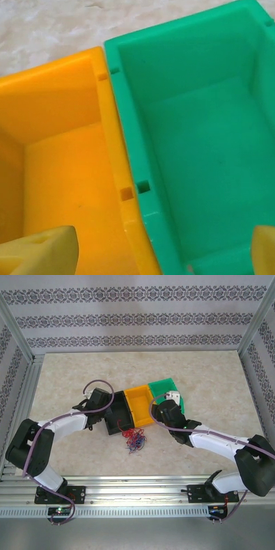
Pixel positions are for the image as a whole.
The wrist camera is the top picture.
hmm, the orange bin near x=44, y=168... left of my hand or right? left
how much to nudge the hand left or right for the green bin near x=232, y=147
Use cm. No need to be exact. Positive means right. 6
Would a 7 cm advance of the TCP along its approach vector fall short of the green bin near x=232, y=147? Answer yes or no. yes
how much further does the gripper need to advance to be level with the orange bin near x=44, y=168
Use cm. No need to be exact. 14
